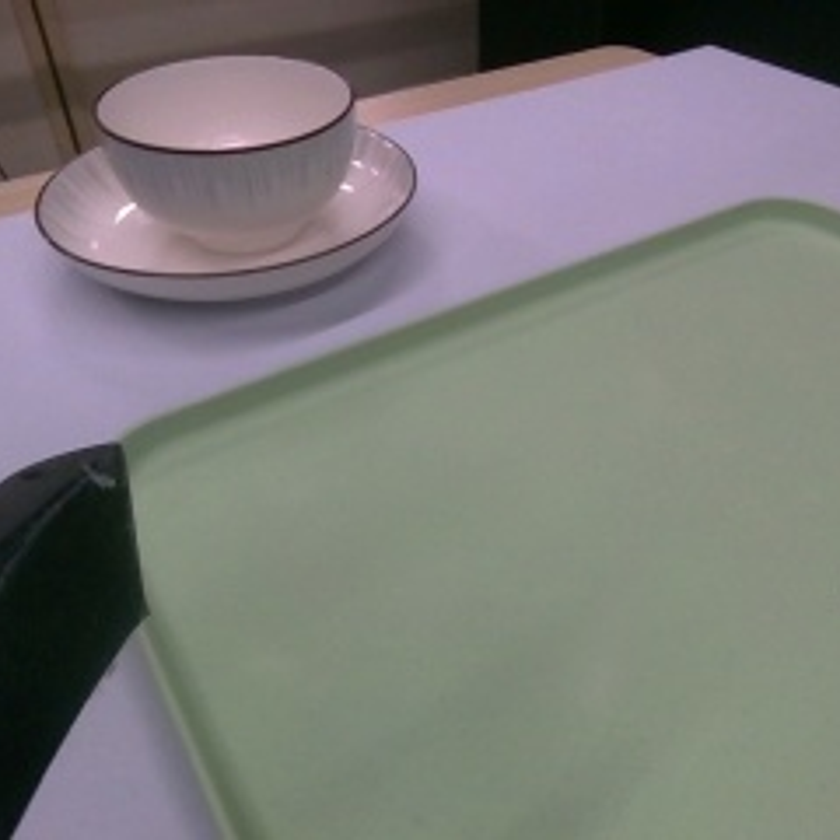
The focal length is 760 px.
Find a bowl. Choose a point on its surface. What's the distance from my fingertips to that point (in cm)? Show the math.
Where the fingertips would meet: at (485, 470), depth ≈ 11.4 cm
Bowl: at (225, 131), depth ≈ 38.6 cm
Ahead = object depth - fingertip depth = 38.6 - 11.4 = 27.2 cm
Right of the fingertips ≈ -10.9 cm
Down from the fingertips ≈ -15.5 cm
Distance = sqrt(ahead^2 + right^2 + down^2) = sqrt(27.2^2 + (-10.9)^2 + (-15.5)^2) = 33.1 cm
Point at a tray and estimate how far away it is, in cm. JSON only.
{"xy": [498, 533], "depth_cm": 24.3}
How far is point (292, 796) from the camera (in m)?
0.18
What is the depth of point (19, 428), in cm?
28.3
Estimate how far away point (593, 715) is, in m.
0.20
